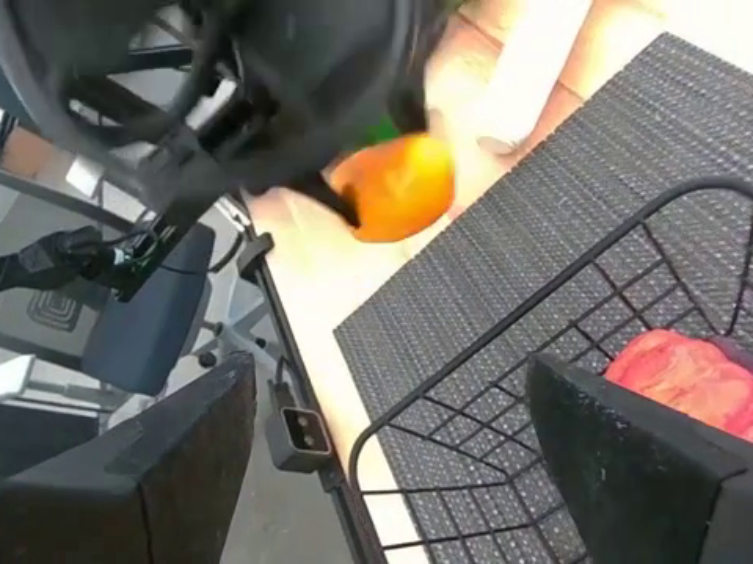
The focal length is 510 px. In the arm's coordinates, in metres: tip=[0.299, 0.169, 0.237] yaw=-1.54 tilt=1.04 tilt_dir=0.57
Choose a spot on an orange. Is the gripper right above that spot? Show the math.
Orange: at (408, 157)
Spot straight below the gripper: (673, 475)
Gap right in the picture ≈ -0.046 m
Gap up in the picture ≈ 0.138 m
Picture right, in the arm's axes = (cos(yaw), sin(yaw)) = (cos(-1.54), sin(-1.54)) = (0.031, -1.000)
Picture up, in the arm's axes = (-sin(yaw), cos(yaw)) = (1.000, 0.031)
Move = gap right × picture right + gap up × picture up = -0.046 × (0.031, -1.000) + 0.138 × (1.000, 0.031) = (0.137, 0.050) m
Goal = tip + move = (0.299, 0.169) + (0.137, 0.050) = (0.436, 0.219) m
Length of the move = √(0.137² + 0.050²) = 0.146 m
Lined up (within 0.02 m)? 0.146 ≥ 0.02, so no
